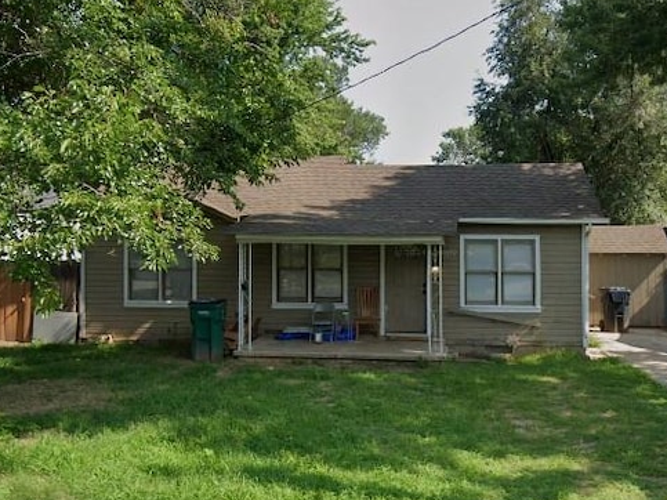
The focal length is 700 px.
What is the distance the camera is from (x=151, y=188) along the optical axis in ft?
23.4

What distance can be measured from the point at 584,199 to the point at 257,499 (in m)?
10.6

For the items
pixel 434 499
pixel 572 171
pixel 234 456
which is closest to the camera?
pixel 434 499

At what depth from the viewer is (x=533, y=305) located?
1356 cm

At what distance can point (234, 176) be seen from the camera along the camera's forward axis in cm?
978

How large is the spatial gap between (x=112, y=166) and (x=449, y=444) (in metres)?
4.31

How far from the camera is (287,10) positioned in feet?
38.0

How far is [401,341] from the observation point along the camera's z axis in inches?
526

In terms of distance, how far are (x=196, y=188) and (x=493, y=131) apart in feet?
74.1

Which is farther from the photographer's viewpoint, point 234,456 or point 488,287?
point 488,287

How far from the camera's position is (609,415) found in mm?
8671

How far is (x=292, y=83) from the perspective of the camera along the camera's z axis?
34.2ft

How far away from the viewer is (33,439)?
7.31m

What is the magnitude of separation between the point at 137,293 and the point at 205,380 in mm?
4685

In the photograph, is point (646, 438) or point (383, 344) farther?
point (383, 344)

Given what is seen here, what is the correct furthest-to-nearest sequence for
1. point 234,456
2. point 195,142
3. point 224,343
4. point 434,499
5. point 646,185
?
point 646,185 > point 224,343 > point 195,142 > point 234,456 > point 434,499

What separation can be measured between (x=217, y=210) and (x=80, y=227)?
735cm

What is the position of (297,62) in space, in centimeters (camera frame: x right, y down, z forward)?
(-69, -358, 1324)

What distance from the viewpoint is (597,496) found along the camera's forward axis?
5799 mm

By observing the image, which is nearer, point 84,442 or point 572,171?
point 84,442

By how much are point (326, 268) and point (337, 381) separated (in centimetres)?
390

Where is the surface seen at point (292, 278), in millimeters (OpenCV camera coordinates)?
(-842, 572, 14181)

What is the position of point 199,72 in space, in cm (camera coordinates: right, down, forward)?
(-179, -238, 927)
